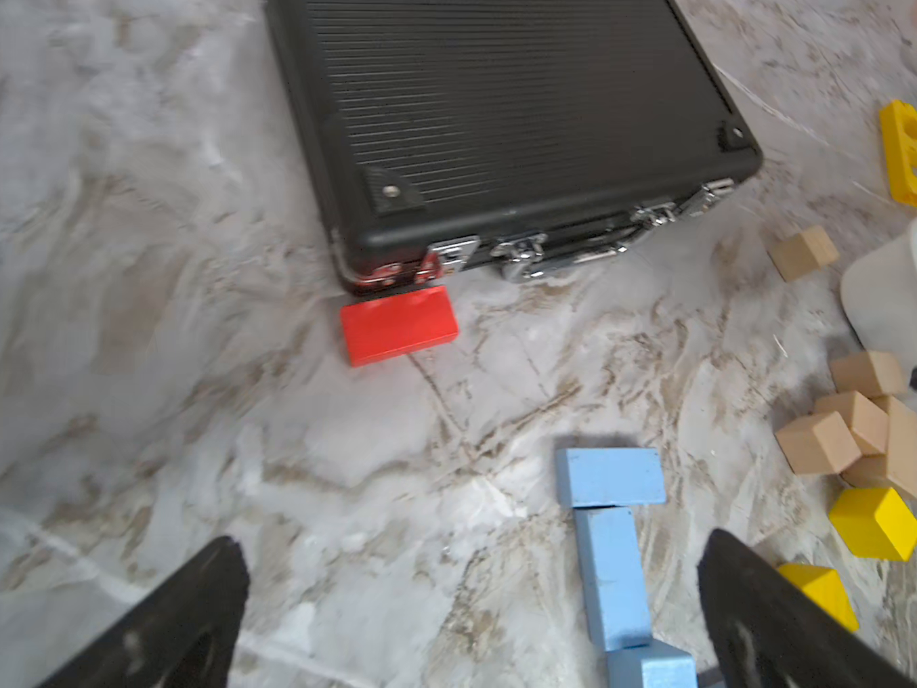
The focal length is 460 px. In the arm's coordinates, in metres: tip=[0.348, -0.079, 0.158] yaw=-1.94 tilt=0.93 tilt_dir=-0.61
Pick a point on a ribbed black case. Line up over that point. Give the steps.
Ribbed black case: pixel (508, 97)
Going straight down, the gripper lands at: (380, 535)
Gap right in the image ~ 0.046 m
Gap up in the image ~ 0.213 m
Image right, in the arm's axes = (cos(yaw), sin(yaw)) = (cos(-1.94), sin(-1.94)) = (-0.361, -0.933)
Image up, in the arm's axes = (-sin(yaw), cos(yaw)) = (0.933, -0.361)
Move = gap right * image right + gap up * image up = 0.046 * (-0.361, -0.933) + 0.213 * (0.933, -0.361) = (0.182, -0.120) m
Target = tip + move = (0.348, -0.079) + (0.182, -0.120) = (0.530, -0.199) m
Distance to move = sqrt(0.182**2 + (-0.120)**2) = 0.218 m
Already lined up (within 0.02 m)? 0.218 >= 0.02, so no
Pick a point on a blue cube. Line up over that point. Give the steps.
Blue cube: pixel (603, 477)
Going straight down, the gripper lands at: (380, 535)
Gap right in the image ~ 0.119 m
Gap up in the image ~ 0.026 m
Image right, in the arm's axes = (cos(yaw), sin(yaw)) = (cos(-1.94), sin(-1.94)) = (-0.361, -0.933)
Image up, in the arm's axes = (-sin(yaw), cos(yaw)) = (0.933, -0.361)
Move = gap right * image right + gap up * image up = 0.119 * (-0.361, -0.933) + 0.026 * (0.933, -0.361) = (-0.019, -0.120) m
Target = tip + move = (0.348, -0.079) + (-0.019, -0.120) = (0.329, -0.199) m
Distance to move = sqrt((-0.019)**2 + (-0.120)**2) = 0.121 m
Already lined up (within 0.02 m)? 0.121 >= 0.02, so no
